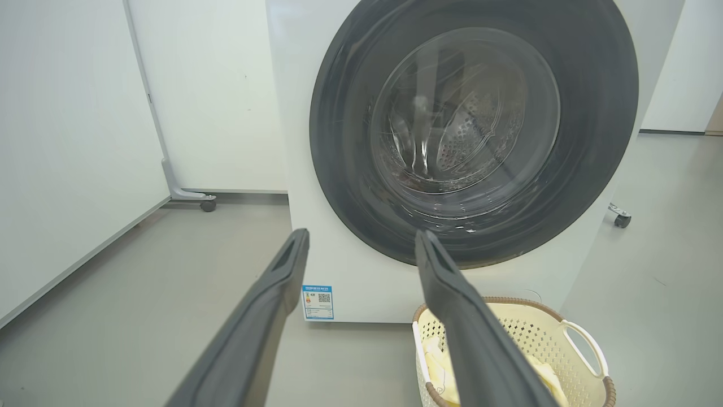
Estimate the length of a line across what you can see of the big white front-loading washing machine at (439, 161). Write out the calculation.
Actual size ≈ 51.9 cm
Opposite edges: (287, 161), (619, 161)
Apparent size = 619 - 287 = 332 px
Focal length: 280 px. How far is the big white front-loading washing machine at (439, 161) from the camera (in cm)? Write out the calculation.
Depth = focal length * actual size / apparent size = 280 * 51.9 / 332 = 43.8 cm
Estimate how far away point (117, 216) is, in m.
0.900
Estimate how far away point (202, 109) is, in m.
1.073
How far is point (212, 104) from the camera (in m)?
1.063
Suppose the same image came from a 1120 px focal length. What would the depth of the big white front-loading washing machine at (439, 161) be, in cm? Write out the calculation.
Depth = focal length * actual size / apparent size = 1120 * 51.9 / 332 = 175.1 cm
